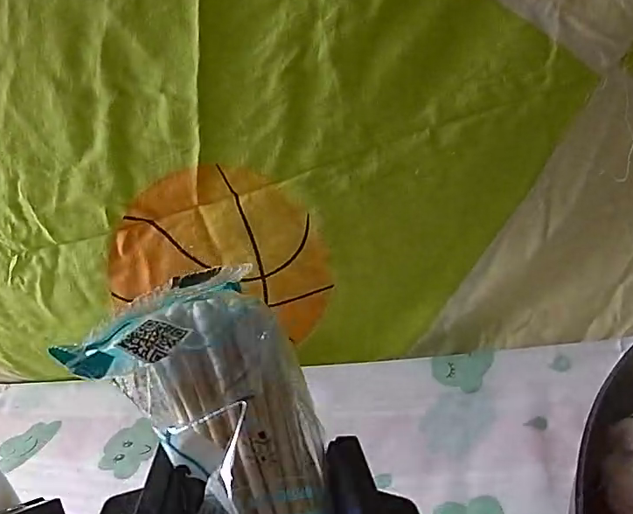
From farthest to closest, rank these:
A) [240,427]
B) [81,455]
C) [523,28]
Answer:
[81,455] → [523,28] → [240,427]

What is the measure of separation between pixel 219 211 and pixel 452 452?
0.183 meters

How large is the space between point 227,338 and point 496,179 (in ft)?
0.735

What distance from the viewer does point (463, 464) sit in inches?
9.58

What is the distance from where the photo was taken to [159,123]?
28.7cm

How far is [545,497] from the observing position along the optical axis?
20.8 cm

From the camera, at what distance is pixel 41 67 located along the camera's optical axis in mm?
282

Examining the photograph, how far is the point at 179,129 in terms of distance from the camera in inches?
11.29

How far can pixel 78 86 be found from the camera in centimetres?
28.4

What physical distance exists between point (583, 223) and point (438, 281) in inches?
3.90

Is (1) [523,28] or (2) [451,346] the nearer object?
(1) [523,28]

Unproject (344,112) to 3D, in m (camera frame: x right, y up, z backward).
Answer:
(0.015, 0.076, -0.275)

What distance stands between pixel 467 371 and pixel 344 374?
0.079m

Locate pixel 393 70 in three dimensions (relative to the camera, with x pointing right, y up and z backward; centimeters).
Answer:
(4.1, 9.6, -26.4)

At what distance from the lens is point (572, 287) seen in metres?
0.319

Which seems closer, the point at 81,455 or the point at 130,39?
the point at 130,39

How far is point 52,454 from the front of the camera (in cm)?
31.2
